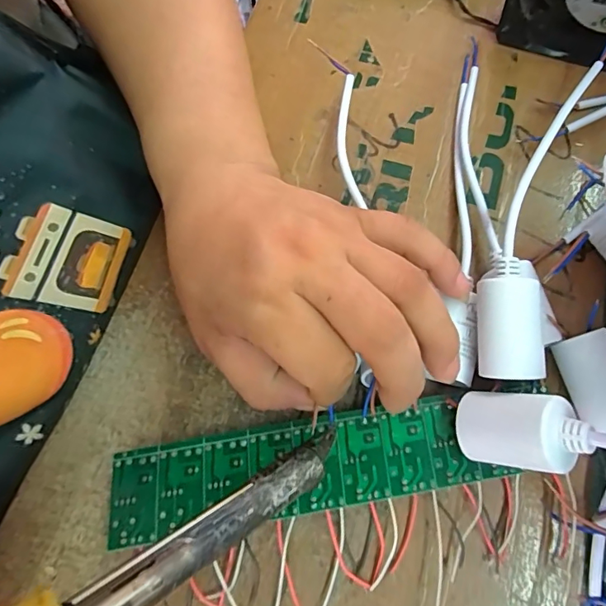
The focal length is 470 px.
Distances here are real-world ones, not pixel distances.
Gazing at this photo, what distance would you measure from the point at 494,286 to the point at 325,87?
0.587ft

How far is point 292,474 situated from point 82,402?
130 millimetres

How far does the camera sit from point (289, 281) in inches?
7.17

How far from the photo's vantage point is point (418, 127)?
0.908 ft

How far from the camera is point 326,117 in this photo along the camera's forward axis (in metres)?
0.288

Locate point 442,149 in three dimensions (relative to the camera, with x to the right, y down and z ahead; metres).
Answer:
(0.086, -0.094, 0.269)

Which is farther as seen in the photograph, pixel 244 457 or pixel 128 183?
pixel 128 183

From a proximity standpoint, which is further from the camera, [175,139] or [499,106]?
[499,106]

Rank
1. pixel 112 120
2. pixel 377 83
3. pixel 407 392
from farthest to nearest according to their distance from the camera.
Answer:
pixel 377 83, pixel 112 120, pixel 407 392

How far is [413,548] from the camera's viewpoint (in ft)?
0.744

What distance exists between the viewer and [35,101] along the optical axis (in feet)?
0.708

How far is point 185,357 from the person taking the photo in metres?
0.267

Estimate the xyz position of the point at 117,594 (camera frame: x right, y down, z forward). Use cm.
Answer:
(-5.1, 8.3, 16.6)

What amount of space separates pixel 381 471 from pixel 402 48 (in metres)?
0.258

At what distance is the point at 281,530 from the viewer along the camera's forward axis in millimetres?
230

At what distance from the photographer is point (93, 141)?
0.831 ft

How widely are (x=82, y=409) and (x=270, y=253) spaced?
144mm

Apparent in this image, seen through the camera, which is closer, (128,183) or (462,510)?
(462,510)

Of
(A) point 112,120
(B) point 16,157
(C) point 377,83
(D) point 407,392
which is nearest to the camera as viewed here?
(D) point 407,392

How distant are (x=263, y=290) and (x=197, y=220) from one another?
0.183ft

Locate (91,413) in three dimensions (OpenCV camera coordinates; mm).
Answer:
(-101, 51, 268)

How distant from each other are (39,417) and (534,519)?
23.3cm

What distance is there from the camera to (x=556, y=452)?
174 mm
